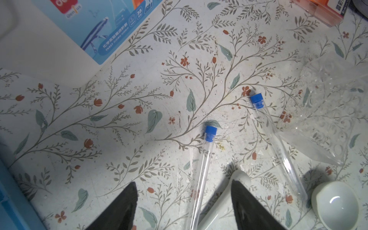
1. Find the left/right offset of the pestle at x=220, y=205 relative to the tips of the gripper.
5.0 centimetres right
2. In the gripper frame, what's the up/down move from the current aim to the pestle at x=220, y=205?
8.8 centimetres down
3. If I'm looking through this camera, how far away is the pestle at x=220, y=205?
17.0 centimetres
